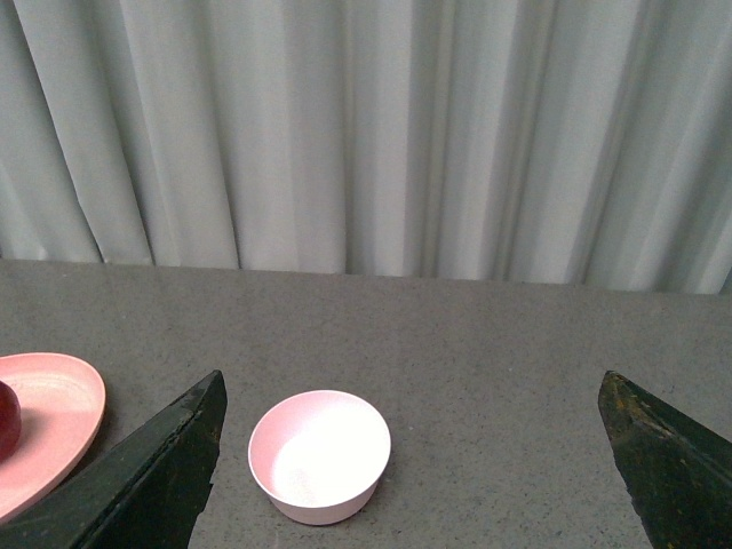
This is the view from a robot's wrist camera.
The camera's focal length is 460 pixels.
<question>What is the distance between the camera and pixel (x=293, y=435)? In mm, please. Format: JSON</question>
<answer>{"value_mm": 434}</answer>
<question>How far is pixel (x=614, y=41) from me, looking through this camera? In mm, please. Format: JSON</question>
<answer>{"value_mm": 552}</answer>
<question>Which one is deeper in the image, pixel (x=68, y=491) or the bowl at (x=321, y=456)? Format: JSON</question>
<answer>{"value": "bowl at (x=321, y=456)"}</answer>
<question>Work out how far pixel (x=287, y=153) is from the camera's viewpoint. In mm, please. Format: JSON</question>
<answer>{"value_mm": 648}</answer>
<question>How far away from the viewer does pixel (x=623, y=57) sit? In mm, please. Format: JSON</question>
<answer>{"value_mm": 556}</answer>
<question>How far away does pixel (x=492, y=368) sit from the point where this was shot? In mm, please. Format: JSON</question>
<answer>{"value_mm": 546}</answer>
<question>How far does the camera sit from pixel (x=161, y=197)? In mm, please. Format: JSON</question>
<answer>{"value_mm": 680}</answer>
